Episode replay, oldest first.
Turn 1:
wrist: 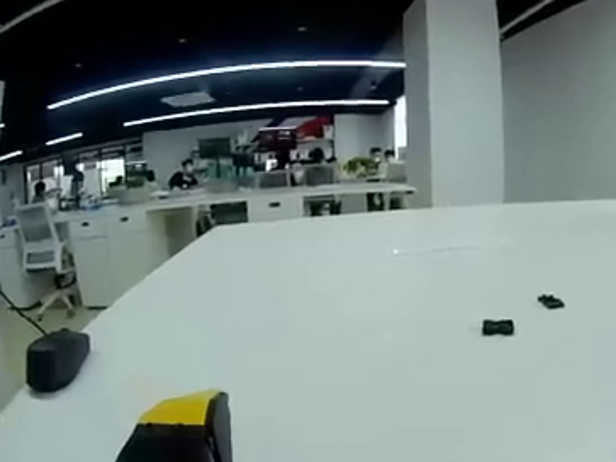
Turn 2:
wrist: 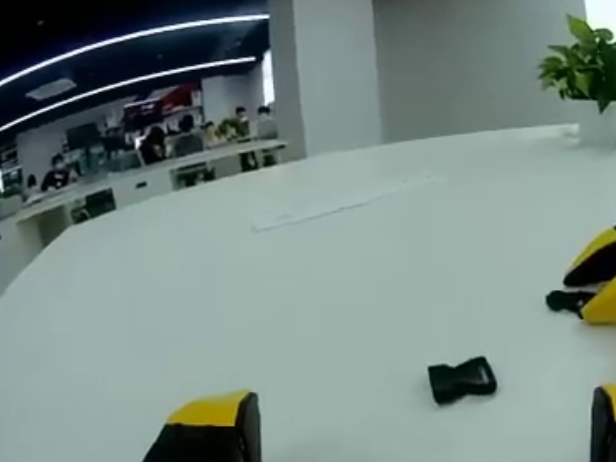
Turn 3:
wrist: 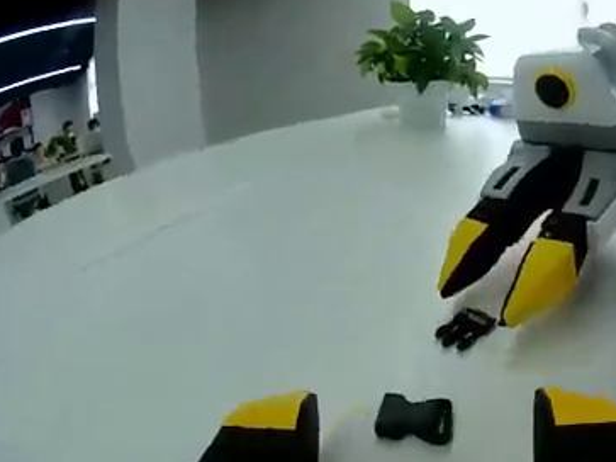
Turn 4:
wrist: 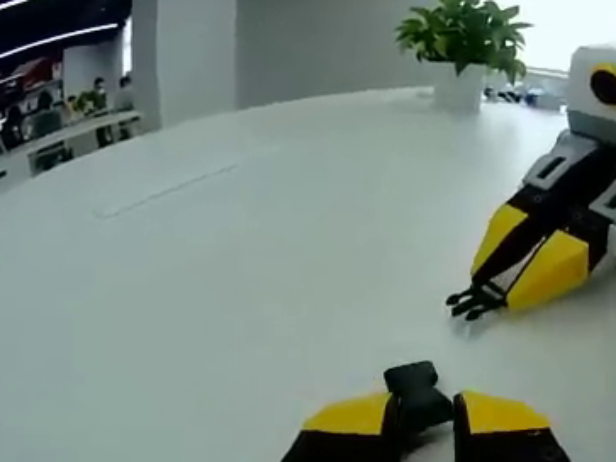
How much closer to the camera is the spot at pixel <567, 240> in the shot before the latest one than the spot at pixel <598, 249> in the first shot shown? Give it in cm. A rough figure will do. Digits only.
33

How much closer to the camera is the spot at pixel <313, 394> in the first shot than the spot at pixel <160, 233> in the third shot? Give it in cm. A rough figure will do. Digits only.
18

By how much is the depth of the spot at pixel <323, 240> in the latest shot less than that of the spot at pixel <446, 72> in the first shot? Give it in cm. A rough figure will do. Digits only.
253

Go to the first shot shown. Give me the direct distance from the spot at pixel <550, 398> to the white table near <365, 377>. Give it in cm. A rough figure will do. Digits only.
12

